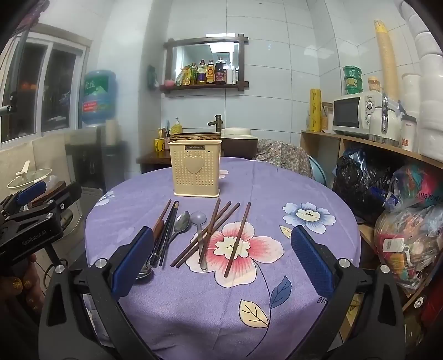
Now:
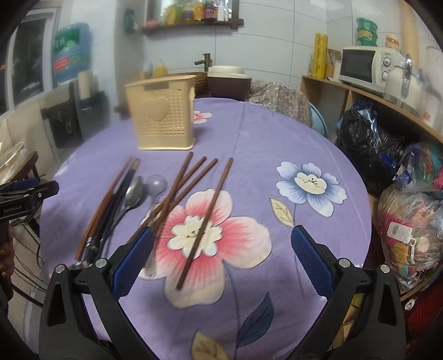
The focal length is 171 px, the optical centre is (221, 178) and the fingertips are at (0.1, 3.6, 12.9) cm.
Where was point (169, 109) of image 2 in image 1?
[203, 165]
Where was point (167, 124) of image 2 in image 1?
[201, 176]
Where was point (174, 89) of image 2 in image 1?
[208, 150]
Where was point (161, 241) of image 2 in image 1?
[209, 250]
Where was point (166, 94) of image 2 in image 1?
[202, 153]
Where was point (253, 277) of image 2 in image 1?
[274, 267]
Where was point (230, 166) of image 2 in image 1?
[249, 208]
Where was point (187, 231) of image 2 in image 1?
[226, 244]
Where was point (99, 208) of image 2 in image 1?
[155, 231]
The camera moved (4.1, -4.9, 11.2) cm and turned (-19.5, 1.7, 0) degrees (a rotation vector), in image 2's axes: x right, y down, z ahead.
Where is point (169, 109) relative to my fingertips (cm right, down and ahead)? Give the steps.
In image 1: (203, 165)
Lens distortion: too large to triangulate
Estimated depth ~ 30.2 cm
Right of the camera ~ -10.3 cm
Down from the camera ~ -13.4 cm
From the fingertips = (right, down, depth) - fingertips = (-10.3, -13.4, 30.2) - (0.1, 3.6, 12.9) = (-10.4, -17.0, 17.3) cm
Between the fingers? no
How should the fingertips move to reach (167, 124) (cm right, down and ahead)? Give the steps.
In image 1: (201, 176)
Lens distortion: too large to triangulate
Estimated depth ~ 32.3 cm
Right of the camera ~ -11.1 cm
Down from the camera ~ -11.1 cm
From the fingertips = (right, down, depth) - fingertips = (-11.1, -11.1, 32.3) - (0.1, 3.6, 12.9) = (-11.2, -14.7, 19.4) cm
Between the fingers? no
